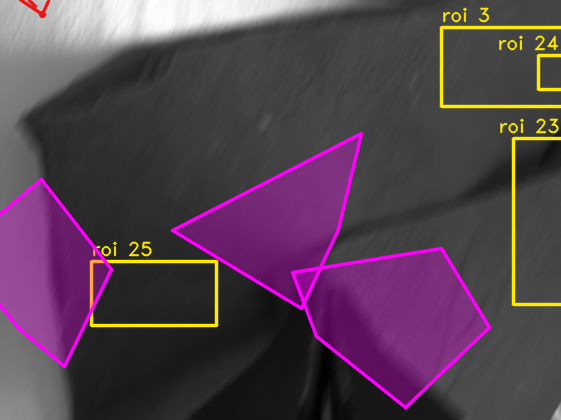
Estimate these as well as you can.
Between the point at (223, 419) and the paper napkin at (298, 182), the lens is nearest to the point at (223, 419).
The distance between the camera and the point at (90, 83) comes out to 0.112 metres.
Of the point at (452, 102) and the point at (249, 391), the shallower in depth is the point at (249, 391).
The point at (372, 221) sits 0.151 metres from the camera.
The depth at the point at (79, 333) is 0.123 metres.
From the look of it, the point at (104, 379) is 0.129 metres from the camera.
